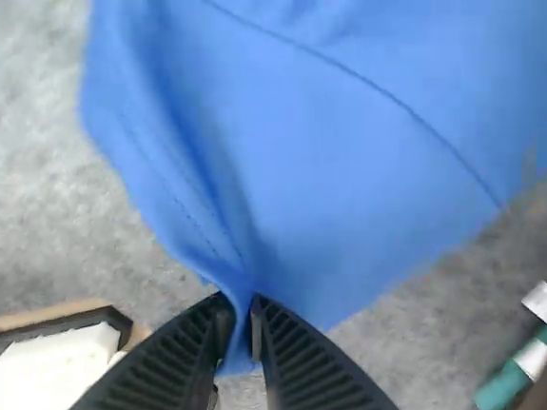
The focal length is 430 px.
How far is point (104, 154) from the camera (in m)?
0.165
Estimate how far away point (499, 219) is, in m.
0.180
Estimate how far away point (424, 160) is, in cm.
15.9
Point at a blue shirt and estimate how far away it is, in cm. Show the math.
Position in the image: (320, 162)
Endpoints: (126, 187), (524, 187)
Span in pixels = 524 - 126 = 398 px
Actual span: about 15.7 cm
Distance = focal length * actual span / span in pixels = 430 * 15.7 / 398 = 17.0 cm
